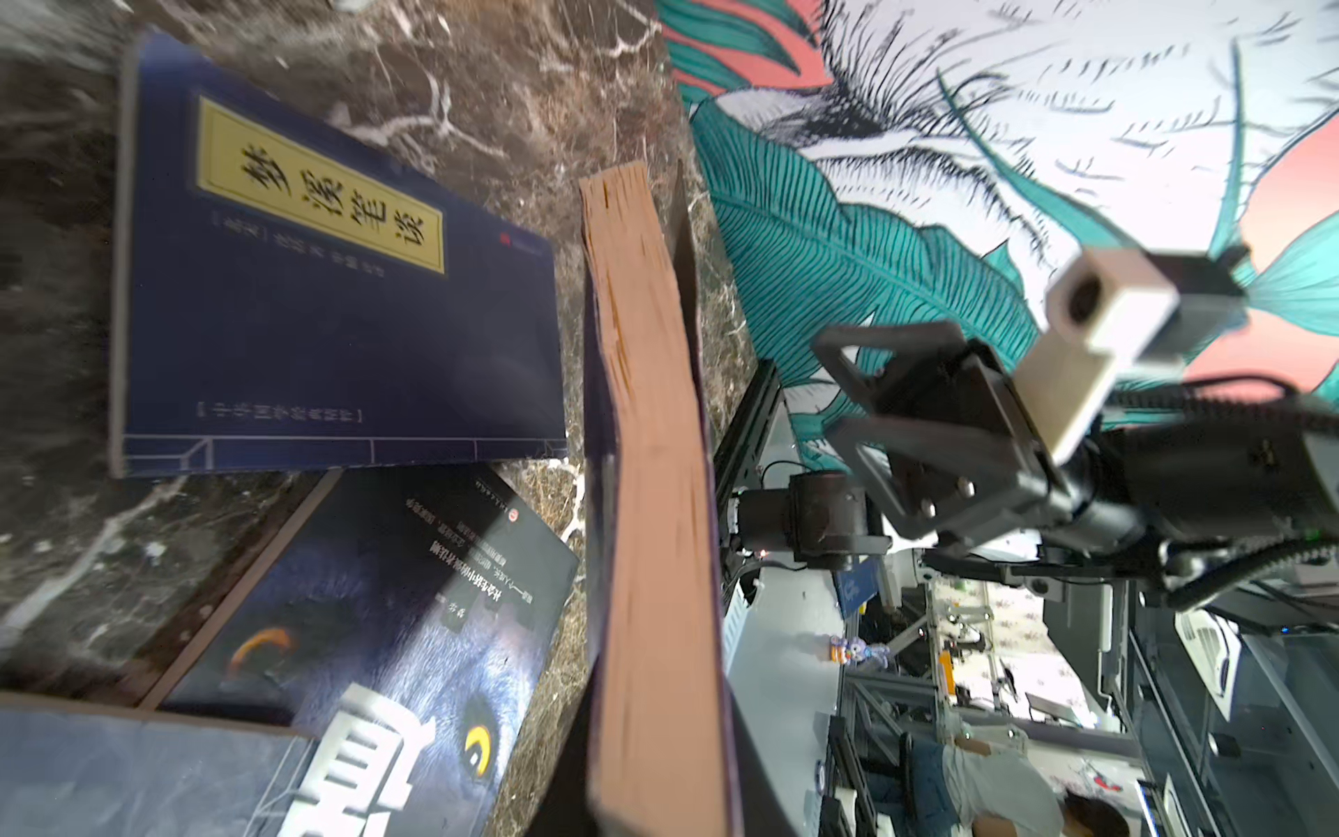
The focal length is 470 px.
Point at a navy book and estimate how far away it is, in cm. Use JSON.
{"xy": [337, 312], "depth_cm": 18.4}
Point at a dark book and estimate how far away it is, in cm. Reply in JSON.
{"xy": [379, 640], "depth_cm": 18.6}
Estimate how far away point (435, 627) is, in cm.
20.7
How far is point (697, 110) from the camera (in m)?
0.633
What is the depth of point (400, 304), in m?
0.208
